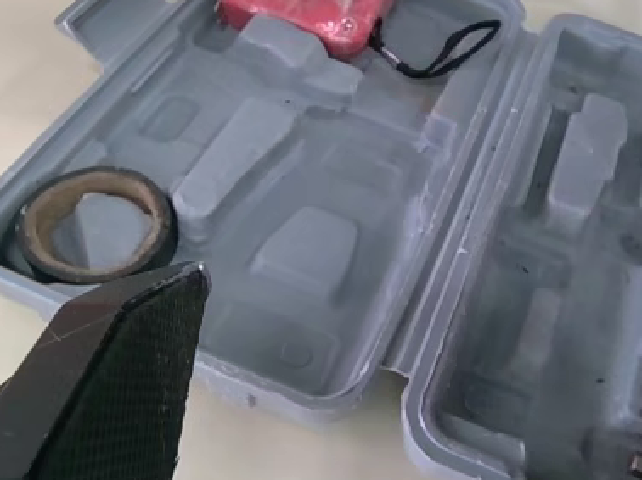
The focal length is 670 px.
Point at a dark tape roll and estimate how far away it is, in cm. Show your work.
Position in the image: (56, 199)
Edges: (19, 245), (170, 204)
Size in the image = sqrt((170 - 19)**2 + (245 - 204)**2) = 156 px
Physical size ~ 4.2 cm
Distance = focal length * physical size / size in the image = 670 * 4.2 / 156 = 18.0 cm
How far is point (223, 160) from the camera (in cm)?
21.3
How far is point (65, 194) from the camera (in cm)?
19.9
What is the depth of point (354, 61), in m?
0.259
